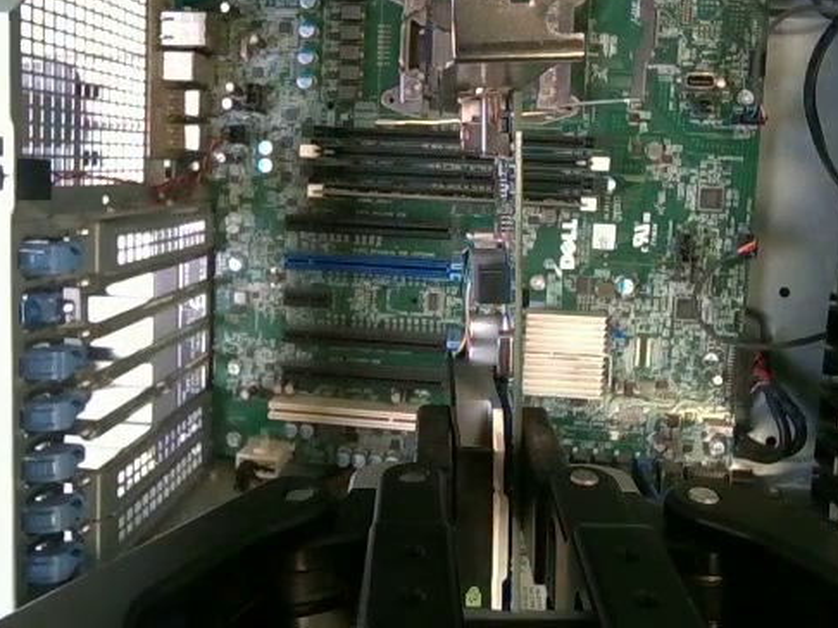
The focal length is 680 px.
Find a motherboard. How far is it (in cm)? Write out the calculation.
Position in the image: (357, 204)
Edges: (212, 171), (756, 171)
Apparent size = 756 - 212 = 544 px
True size ≈ 28.5 cm
Distance = focal length * true size / apparent size = 680 * 28.5 / 544 = 35.6 cm
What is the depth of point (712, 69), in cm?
33.9
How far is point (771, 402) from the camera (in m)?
0.346
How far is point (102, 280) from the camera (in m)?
0.270
